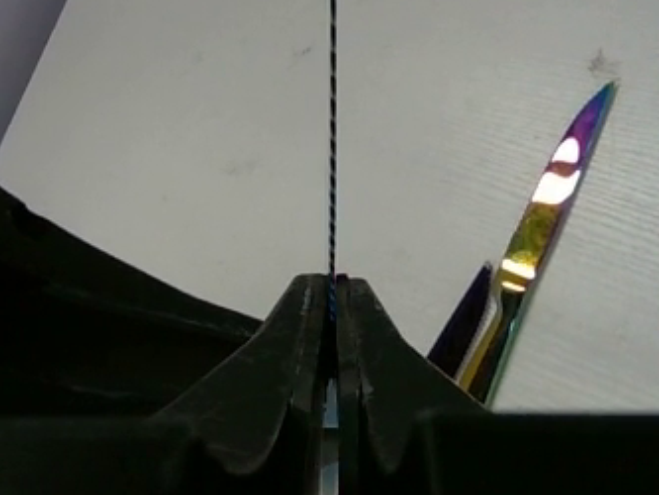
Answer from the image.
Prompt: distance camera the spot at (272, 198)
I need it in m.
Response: 0.479 m

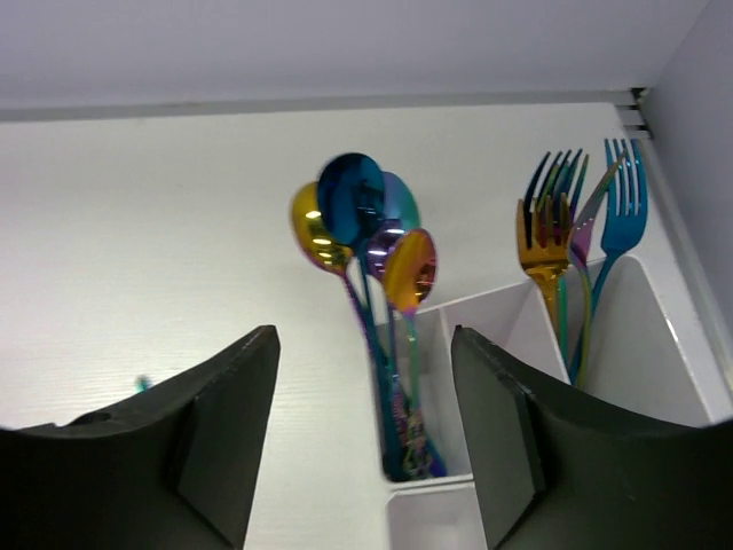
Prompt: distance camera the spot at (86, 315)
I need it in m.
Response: 0.365 m

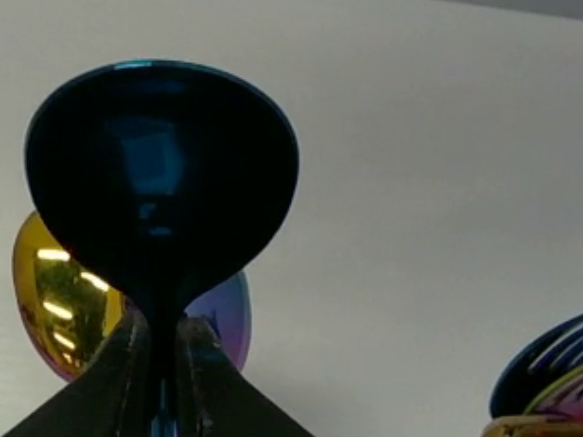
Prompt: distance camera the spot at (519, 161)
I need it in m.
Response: 0.395 m

